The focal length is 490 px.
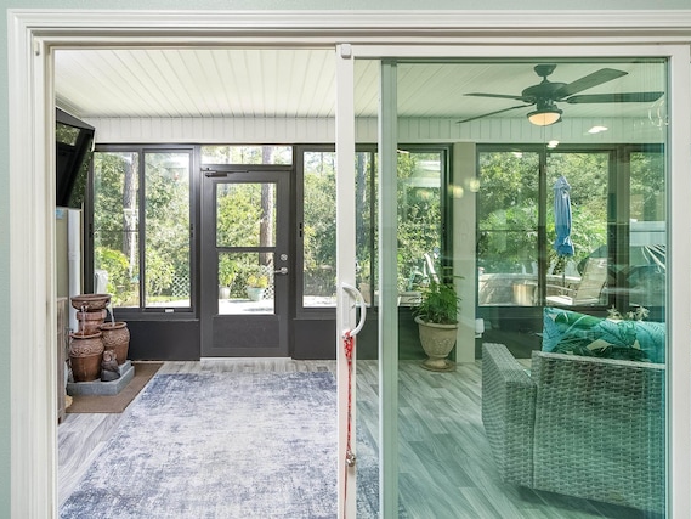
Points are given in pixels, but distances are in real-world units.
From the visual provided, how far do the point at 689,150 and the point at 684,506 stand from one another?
1.16 metres

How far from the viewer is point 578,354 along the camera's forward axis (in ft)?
5.26

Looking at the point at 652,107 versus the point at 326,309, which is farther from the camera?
the point at 326,309

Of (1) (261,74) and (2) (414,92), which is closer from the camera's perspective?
(2) (414,92)

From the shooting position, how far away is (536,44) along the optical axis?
157cm

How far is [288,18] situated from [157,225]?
14.0 feet

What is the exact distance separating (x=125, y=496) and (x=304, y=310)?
306 centimetres

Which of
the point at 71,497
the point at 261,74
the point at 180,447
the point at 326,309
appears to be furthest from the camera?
the point at 326,309

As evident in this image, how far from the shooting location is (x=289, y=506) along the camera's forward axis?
240 cm

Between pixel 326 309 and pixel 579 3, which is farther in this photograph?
pixel 326 309

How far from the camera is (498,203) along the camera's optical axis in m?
1.59

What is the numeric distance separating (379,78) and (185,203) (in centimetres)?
421

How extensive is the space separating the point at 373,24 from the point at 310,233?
12.9 feet

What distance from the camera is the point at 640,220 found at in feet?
5.29

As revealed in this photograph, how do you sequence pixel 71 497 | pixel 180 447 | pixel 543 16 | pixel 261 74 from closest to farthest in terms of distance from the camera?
pixel 543 16, pixel 71 497, pixel 180 447, pixel 261 74

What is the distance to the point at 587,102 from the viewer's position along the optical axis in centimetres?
160

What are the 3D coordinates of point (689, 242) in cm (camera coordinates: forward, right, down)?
(158, 113, -6)

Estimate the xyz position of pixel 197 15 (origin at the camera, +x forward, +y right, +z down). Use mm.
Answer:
(1514, -458, -755)

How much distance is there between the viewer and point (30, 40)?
1518mm

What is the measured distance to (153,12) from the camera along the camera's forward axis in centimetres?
151

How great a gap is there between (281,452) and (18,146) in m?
2.25

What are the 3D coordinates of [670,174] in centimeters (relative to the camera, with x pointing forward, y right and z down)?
(159, 107, -28)

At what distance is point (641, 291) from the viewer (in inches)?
63.3
